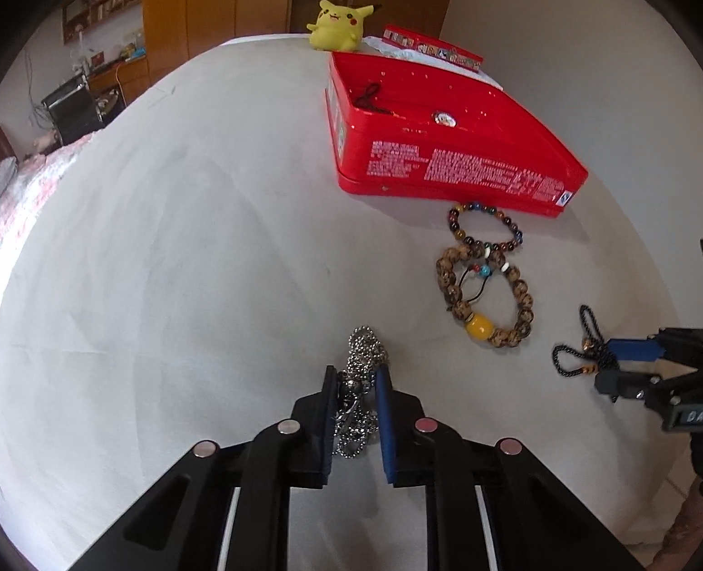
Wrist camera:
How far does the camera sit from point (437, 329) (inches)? Maybe 5.8in.
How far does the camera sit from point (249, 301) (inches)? Maybe 5.6in.
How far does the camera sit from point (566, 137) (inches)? Maybe 34.0in.
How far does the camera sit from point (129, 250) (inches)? Maybe 5.9in.
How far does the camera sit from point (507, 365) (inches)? Maybe 5.6in.
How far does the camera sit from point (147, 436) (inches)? Maybe 3.7in.
